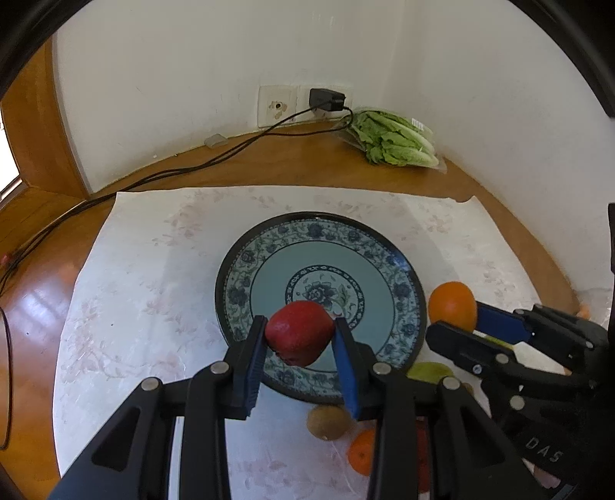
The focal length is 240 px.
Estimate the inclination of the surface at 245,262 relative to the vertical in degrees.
62°.
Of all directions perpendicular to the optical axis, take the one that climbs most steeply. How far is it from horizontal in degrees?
42°.
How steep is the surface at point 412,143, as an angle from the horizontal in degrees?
40°.
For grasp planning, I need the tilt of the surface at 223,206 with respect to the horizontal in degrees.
0°.
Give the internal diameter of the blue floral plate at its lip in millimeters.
163 millimeters.
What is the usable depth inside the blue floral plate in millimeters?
15 millimeters.
